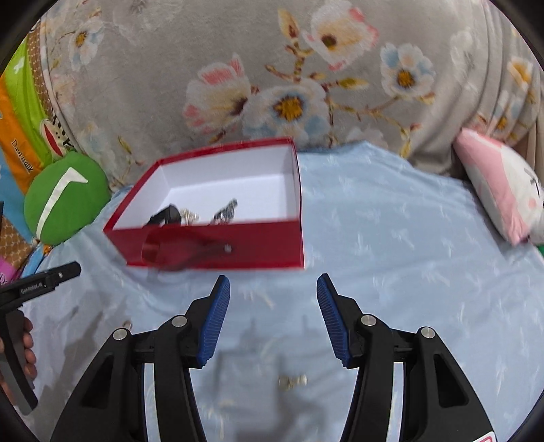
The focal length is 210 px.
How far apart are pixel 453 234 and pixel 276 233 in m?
0.354

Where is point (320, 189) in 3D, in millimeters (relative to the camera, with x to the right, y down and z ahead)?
(98, -82, 431)

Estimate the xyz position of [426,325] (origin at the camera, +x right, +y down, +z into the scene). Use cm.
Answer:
(19.0, 12.1, 19.0)

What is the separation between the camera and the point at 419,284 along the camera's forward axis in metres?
0.240

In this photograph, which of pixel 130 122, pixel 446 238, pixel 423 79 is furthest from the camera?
pixel 130 122

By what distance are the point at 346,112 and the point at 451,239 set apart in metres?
0.373

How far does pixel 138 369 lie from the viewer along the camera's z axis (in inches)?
2.21

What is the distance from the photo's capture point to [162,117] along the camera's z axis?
1.410ft

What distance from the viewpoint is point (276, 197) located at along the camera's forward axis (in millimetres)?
410

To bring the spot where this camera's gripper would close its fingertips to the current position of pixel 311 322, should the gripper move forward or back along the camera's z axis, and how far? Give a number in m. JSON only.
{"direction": "forward", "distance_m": 0.098}

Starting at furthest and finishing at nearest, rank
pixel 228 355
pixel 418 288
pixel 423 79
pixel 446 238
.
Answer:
1. pixel 423 79
2. pixel 446 238
3. pixel 418 288
4. pixel 228 355

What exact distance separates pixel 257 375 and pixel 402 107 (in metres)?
0.610

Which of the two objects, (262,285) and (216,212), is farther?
(216,212)

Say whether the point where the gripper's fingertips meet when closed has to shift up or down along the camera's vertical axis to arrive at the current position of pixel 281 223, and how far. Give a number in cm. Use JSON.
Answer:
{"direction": "up", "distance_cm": 4.2}

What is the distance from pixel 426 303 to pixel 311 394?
188 millimetres

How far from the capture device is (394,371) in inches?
6.25

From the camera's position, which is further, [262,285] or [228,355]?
[262,285]

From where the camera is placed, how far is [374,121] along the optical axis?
446 mm

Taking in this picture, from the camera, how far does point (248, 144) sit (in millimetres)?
414

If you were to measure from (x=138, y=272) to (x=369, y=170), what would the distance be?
524mm

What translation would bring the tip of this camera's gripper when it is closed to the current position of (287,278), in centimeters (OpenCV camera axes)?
(1.8, 3.2, 15.3)

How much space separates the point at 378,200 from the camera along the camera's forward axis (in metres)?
0.395

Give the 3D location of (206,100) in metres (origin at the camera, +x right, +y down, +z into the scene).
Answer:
(-0.156, -0.298, 0.411)

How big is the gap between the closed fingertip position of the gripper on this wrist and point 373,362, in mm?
83

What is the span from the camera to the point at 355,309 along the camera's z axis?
0.081m

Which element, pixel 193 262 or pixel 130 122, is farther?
pixel 130 122

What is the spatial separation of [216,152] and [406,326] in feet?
1.513
